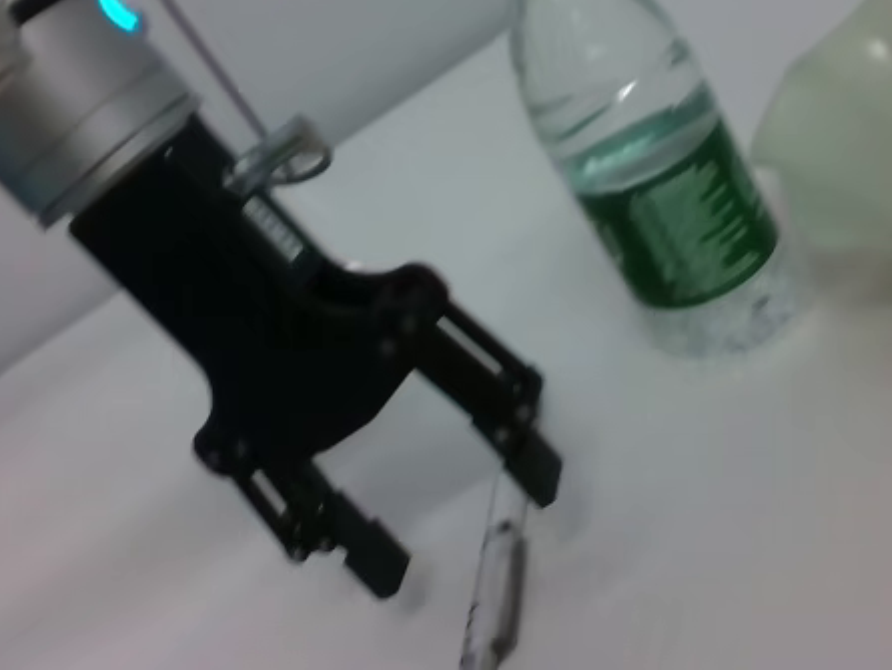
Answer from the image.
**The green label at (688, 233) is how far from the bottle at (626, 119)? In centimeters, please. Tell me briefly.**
Estimated: 4.5 centimeters.

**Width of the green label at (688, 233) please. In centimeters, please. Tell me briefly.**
5.3 centimeters or so.

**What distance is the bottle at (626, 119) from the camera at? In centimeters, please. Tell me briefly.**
Looks like 39.0 centimeters.

